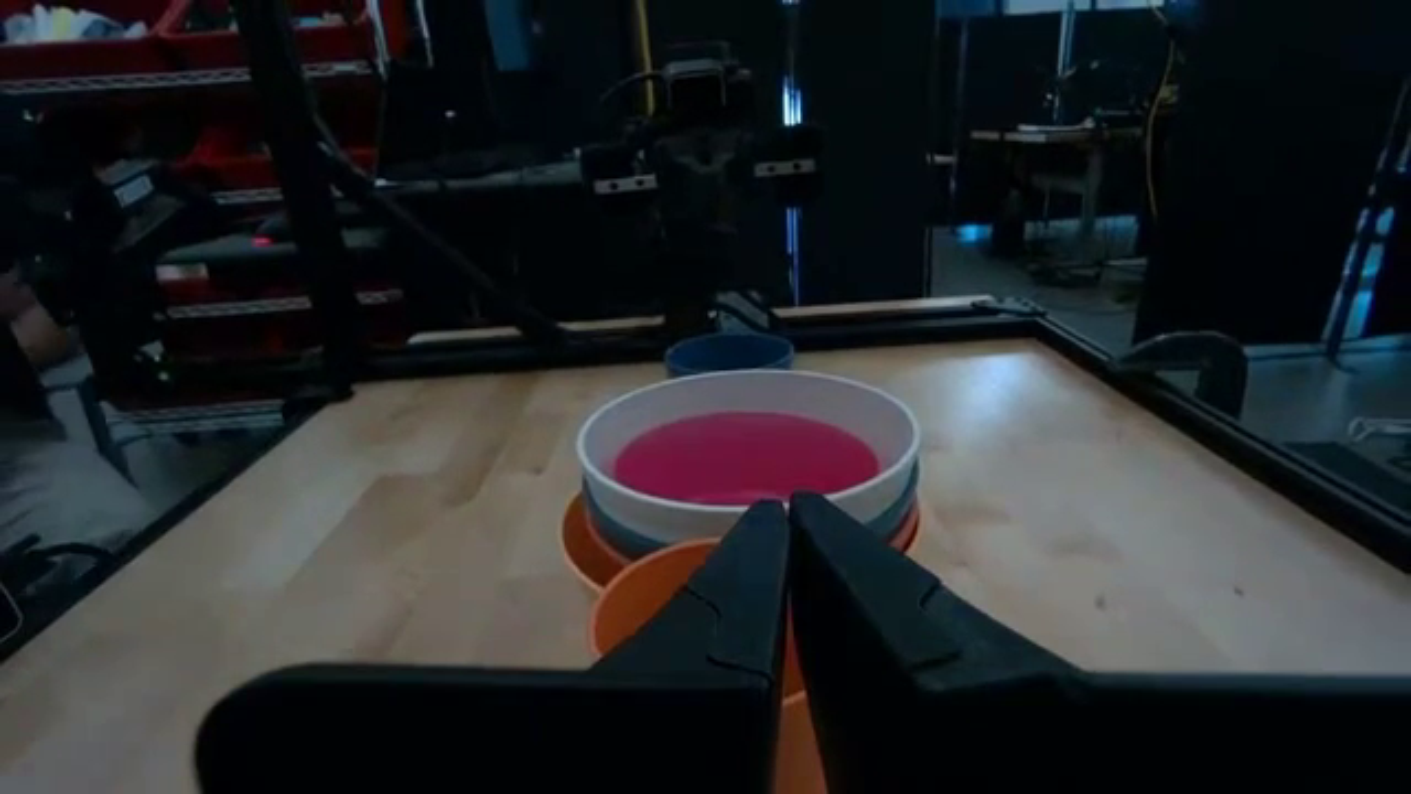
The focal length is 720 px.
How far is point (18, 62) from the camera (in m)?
1.924
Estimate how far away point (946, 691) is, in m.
0.052
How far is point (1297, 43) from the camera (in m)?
2.717
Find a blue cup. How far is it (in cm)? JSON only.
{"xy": [717, 351], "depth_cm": 47.9}
